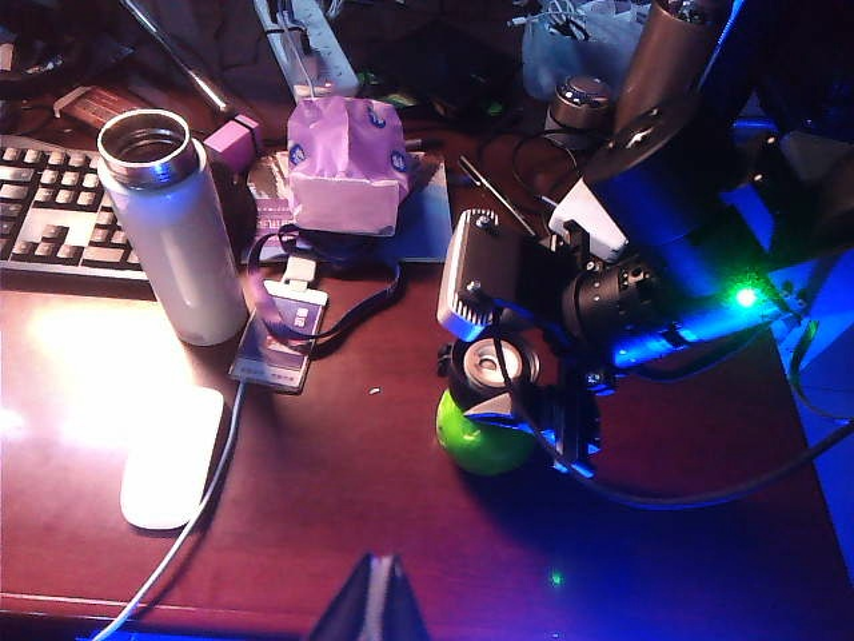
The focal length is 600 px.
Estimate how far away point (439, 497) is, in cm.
47.3
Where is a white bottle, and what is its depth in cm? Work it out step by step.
Pixel: (155, 176)
Endpoints: (133, 244), (220, 207)
Size in the image = √((220 − 133)² + (244 − 207)²) = 95 px
Real size ≈ 6.5 cm
Depth = focal length × real size ÷ size in the image = 600 × 6.5 ÷ 95 = 41.1 cm
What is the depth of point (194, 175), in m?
0.401
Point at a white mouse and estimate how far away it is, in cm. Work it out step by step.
Pixel: (170, 453)
Endpoints: (152, 527), (186, 390)
Size in the image = √((186 − 152)² + (527 − 390)²) = 141 px
Real size ≈ 10.8 cm
Depth = focal length × real size ÷ size in the image = 600 × 10.8 ÷ 141 = 46.0 cm
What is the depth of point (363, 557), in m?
0.443
